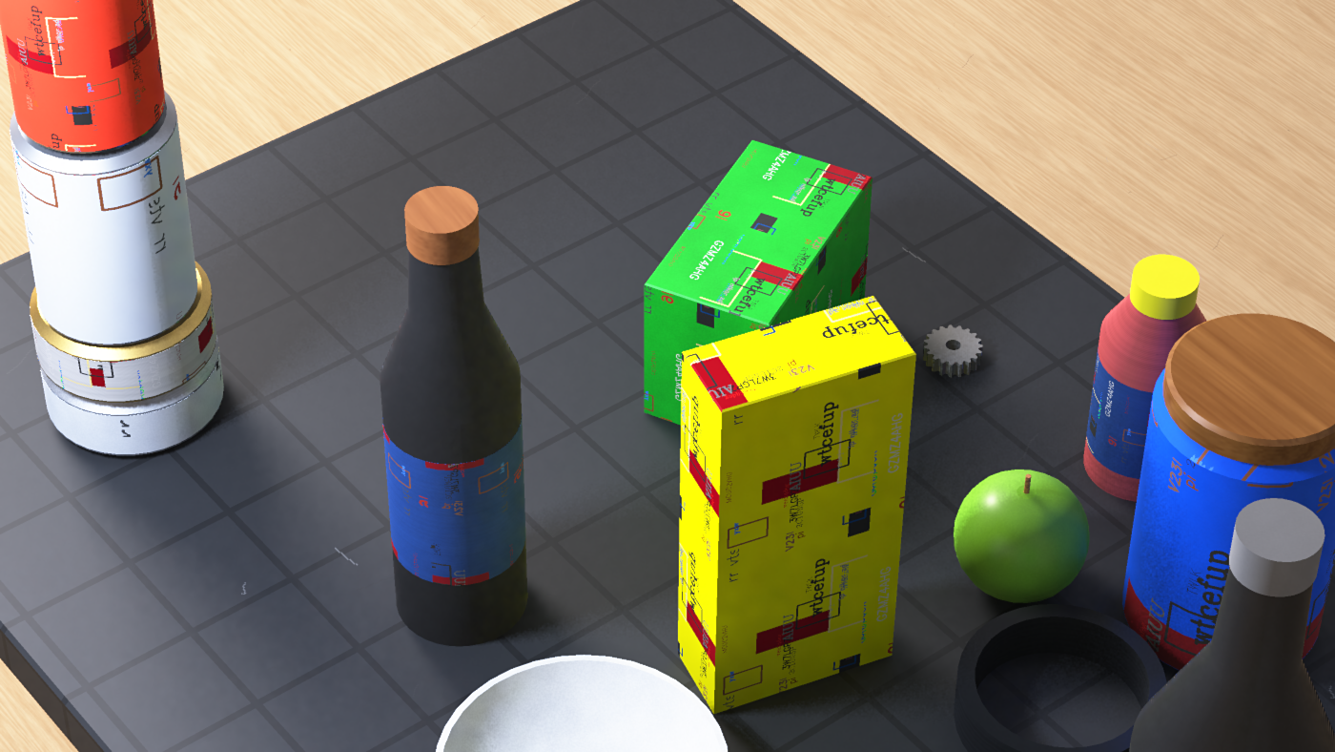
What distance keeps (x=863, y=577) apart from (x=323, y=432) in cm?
29.7

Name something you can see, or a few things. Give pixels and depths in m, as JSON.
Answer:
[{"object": "box", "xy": [791, 501], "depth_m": 1.354}]

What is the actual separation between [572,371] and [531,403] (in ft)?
0.097

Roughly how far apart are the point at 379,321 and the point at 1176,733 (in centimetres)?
58.8

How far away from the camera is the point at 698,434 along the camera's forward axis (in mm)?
1336

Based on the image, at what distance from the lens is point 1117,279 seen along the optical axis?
2.753 meters

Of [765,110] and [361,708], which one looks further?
[765,110]

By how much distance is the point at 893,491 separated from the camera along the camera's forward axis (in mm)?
1378

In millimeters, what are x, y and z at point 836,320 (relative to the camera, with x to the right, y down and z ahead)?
(70, -23, 1340)

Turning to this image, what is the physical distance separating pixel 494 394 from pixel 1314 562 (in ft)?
1.326

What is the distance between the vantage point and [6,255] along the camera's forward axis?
2.765 m

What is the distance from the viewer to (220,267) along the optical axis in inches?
64.64

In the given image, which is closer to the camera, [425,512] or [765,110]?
[425,512]

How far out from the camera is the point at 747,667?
141.4 cm

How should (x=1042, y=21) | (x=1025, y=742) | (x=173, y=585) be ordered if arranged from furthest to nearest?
(x=1042, y=21)
(x=173, y=585)
(x=1025, y=742)

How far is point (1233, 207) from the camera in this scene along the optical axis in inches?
111.12

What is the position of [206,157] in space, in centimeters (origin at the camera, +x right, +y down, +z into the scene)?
(-40.7, -19.3, 286.2)

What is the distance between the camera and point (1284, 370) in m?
1.371
